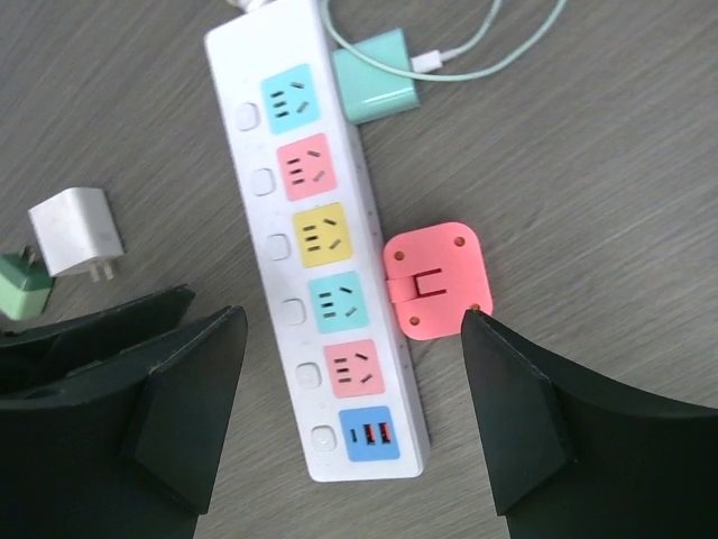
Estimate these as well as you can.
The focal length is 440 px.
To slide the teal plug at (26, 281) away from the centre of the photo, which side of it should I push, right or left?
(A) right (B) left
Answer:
(A)
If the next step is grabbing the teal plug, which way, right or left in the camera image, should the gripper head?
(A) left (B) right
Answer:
(A)
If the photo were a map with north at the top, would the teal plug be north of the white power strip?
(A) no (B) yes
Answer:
(A)
